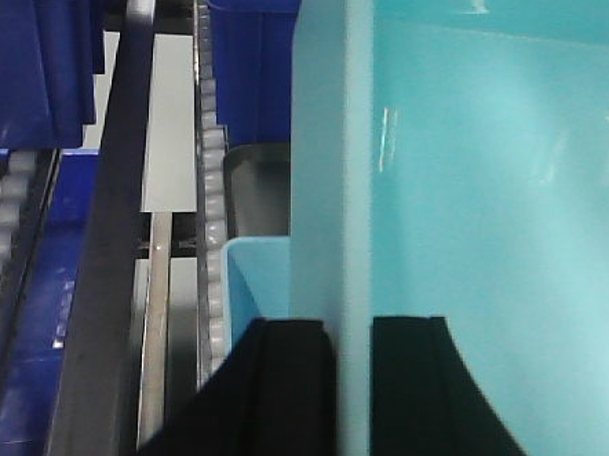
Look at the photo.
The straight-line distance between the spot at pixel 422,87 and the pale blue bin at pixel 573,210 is 64 mm.
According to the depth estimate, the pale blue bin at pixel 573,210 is 220 mm from the camera.
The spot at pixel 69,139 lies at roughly 668 mm from the camera.
